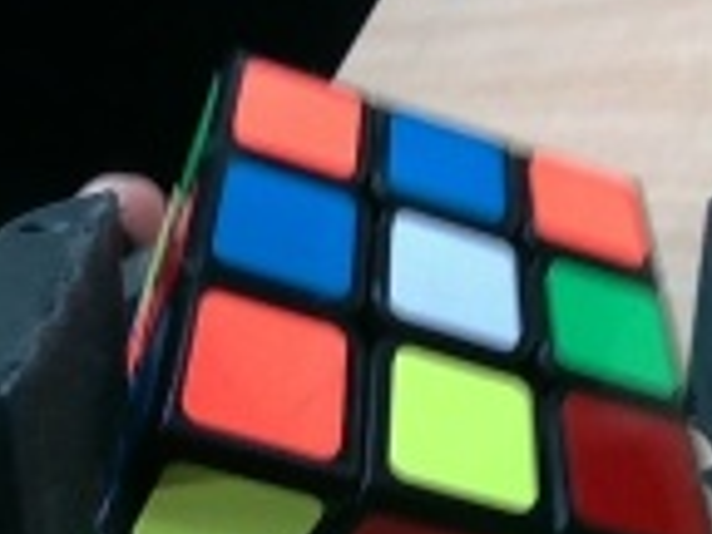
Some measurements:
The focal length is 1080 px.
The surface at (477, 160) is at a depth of 136 mm.
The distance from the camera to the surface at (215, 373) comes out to 99 mm.
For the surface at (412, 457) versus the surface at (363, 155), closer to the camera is the surface at (412, 457).
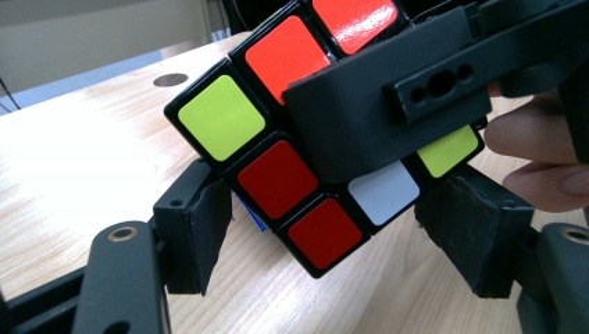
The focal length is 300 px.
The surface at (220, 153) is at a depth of 67 mm.
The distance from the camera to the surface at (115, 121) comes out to 344 mm.
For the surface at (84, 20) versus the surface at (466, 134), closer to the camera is the surface at (466, 134).
